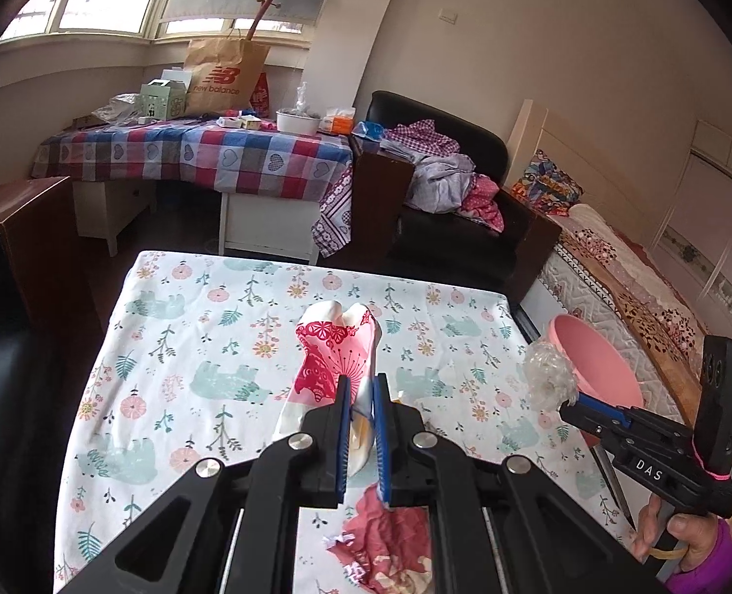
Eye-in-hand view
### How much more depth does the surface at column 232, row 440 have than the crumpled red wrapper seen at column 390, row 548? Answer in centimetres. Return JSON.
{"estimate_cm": 5.8}

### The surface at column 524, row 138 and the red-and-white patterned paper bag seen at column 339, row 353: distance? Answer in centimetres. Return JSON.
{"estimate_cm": 184.8}

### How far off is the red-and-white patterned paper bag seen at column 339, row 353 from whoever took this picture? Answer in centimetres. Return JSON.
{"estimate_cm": 14.9}

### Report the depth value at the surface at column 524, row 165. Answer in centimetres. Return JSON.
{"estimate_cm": 149.9}

